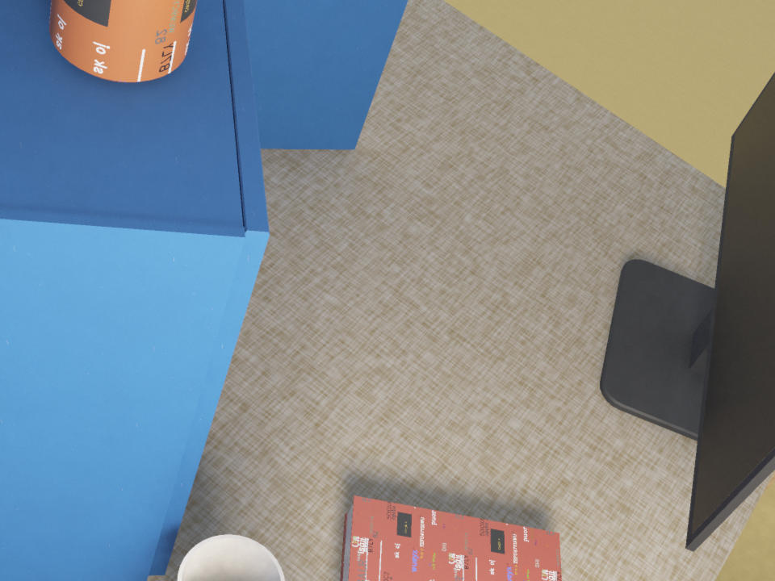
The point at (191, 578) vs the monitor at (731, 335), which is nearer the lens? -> point at (191, 578)
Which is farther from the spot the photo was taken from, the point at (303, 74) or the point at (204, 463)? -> point at (303, 74)
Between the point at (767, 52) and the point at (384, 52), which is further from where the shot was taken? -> point at (767, 52)
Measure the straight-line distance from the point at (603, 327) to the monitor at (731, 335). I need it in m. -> 0.17
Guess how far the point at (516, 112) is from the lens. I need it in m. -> 1.52
